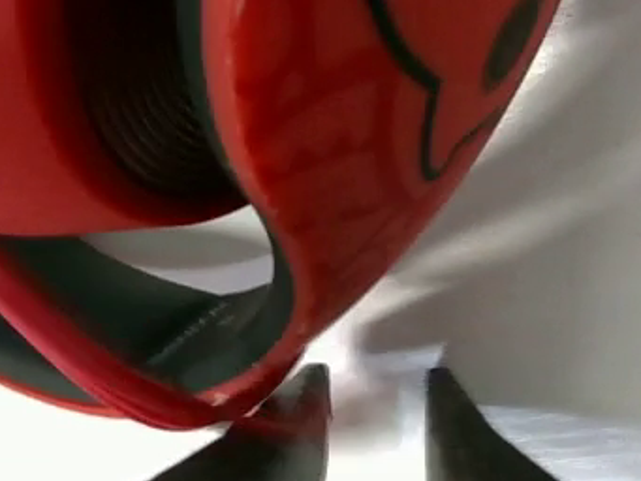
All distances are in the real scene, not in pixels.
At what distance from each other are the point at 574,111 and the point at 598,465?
0.227 feet

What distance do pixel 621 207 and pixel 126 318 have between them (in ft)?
0.258

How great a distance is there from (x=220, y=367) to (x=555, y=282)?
0.058 meters

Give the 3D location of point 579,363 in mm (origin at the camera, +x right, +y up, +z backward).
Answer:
(47, -22, -127)

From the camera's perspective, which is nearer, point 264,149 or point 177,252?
point 264,149

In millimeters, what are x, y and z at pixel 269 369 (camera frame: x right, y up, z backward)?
(-6, -17, -97)

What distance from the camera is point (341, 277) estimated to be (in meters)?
0.074

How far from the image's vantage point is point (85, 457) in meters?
0.230

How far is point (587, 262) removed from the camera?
4.66 inches

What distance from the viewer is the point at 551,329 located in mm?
127

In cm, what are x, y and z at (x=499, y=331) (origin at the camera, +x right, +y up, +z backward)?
(3.3, -1.7, -13.3)

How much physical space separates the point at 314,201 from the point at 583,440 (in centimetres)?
9.8

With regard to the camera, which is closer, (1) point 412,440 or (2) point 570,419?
(2) point 570,419

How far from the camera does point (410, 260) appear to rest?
0.448 feet

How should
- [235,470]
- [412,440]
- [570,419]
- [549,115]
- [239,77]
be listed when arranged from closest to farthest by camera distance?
[239,77] → [235,470] → [549,115] → [570,419] → [412,440]

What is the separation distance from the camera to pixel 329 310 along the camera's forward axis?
0.080 metres

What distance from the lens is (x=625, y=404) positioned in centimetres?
12.6

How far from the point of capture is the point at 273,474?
0.348 feet

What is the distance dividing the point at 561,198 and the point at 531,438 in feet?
0.171

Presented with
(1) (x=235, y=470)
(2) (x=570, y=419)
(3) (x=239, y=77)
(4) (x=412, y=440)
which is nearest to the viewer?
(3) (x=239, y=77)

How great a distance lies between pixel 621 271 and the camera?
0.381 ft

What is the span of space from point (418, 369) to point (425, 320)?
0.041ft

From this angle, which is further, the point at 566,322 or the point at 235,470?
the point at 566,322
